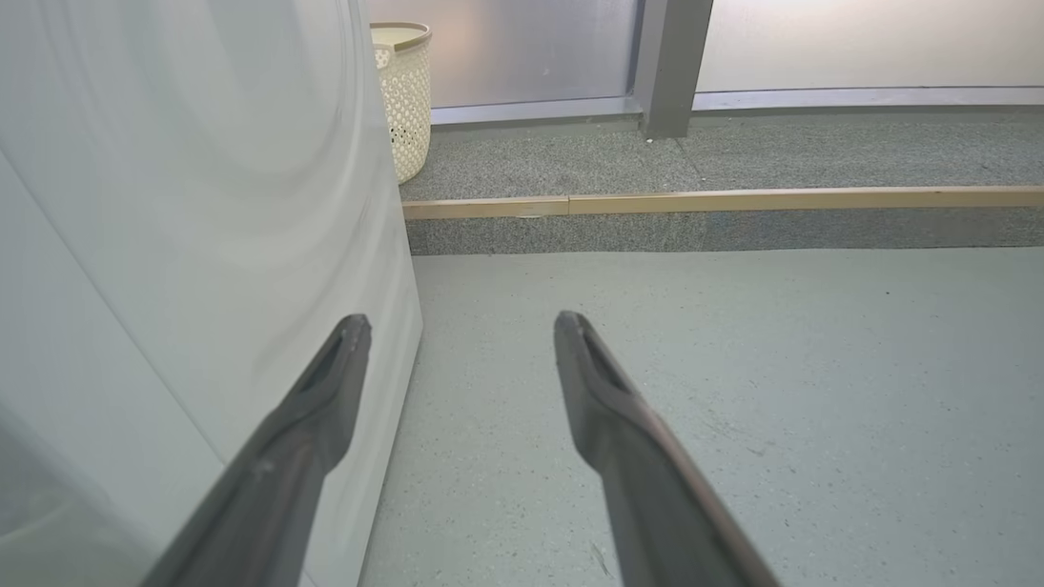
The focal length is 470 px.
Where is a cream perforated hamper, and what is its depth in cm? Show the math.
Pixel: (402, 99)
Endpoints: (401, 22), (401, 183)
Size in the image = 183 - 22 = 161 px
True size ≈ 28.2 cm
Depth = focal length × true size / size in the image = 470 × 28.2 / 161 = 82.3 cm
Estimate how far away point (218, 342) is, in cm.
23.9
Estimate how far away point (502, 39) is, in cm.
98.9
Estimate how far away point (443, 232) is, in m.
0.865
